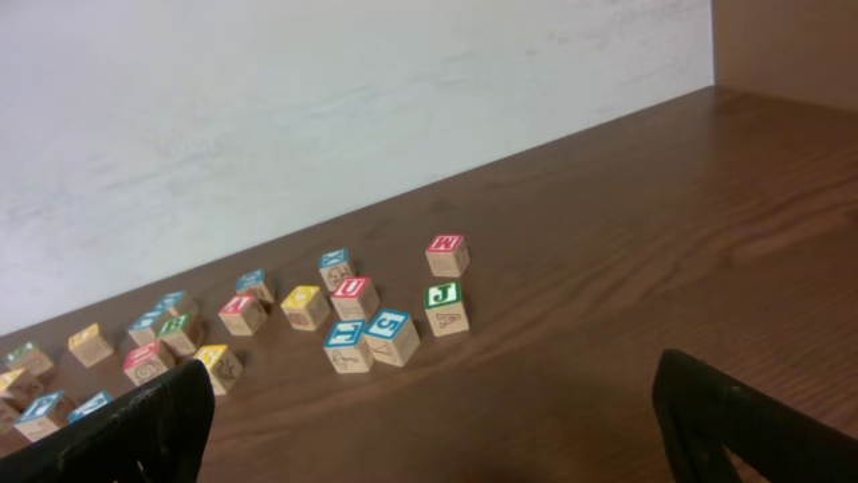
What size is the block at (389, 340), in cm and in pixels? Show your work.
Physical size ≈ 4.4 cm
Opposite edges: (377, 359), (408, 314)
Size in pixels = √((408 - 377)² + (359 - 314)²) = 55 px
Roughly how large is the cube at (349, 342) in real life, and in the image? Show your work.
Physical size ≈ 4.0 cm
Opposite edges: (349, 321), (349, 372)
Size in pixels = 372 - 321 = 51 px
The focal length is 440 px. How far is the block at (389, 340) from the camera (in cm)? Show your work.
Depth = focal length × physical size / size in pixels = 440 × 4.4 / 55 = 35.2 cm
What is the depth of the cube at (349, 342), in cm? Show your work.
Depth = focal length × physical size / size in pixels = 440 × 4.0 / 51 = 34.5 cm
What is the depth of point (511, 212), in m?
0.495
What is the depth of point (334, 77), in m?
0.542
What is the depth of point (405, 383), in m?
0.325
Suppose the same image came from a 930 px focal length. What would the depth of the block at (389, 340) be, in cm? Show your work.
Depth = focal length × physical size / size in pixels = 930 × 4.4 / 55 = 74.4 cm
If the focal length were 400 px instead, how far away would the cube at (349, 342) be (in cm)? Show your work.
Depth = focal length × physical size / size in pixels = 400 × 4.0 / 51 = 31.4 cm
